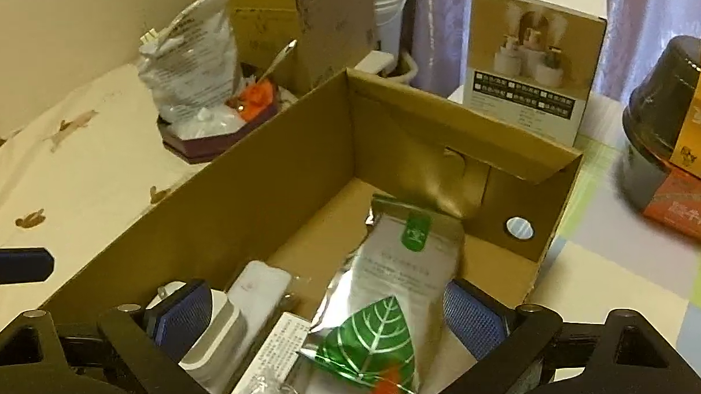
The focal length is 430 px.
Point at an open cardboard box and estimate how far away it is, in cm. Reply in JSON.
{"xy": [278, 162], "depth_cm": 33.9}
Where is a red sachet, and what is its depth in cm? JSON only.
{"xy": [391, 385], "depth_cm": 24.5}
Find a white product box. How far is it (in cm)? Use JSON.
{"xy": [535, 47], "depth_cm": 35.2}
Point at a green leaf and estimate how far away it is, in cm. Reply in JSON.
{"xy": [376, 344], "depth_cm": 25.8}
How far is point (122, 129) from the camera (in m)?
1.09
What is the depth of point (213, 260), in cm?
32.2
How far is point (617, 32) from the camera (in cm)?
106.3
